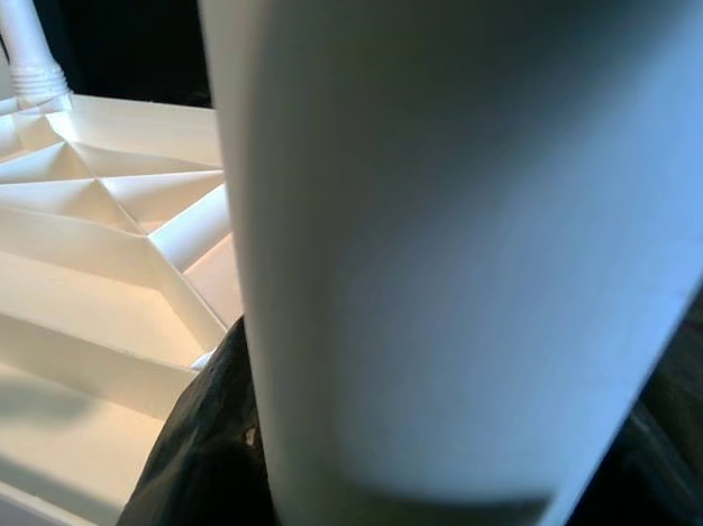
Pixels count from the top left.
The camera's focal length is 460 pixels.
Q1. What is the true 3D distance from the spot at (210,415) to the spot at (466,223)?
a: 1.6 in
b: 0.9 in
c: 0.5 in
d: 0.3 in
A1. a: 1.6 in

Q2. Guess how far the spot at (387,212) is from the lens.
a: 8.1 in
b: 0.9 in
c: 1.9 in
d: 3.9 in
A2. c: 1.9 in

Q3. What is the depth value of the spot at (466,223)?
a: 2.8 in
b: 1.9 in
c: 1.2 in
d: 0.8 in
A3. b: 1.9 in

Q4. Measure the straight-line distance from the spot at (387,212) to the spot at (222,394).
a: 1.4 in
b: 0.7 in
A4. a: 1.4 in

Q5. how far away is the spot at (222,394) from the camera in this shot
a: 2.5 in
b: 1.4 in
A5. a: 2.5 in

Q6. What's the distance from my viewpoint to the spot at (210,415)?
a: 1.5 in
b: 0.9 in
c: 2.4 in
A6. c: 2.4 in

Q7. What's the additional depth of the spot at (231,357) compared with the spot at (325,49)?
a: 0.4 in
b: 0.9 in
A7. b: 0.9 in

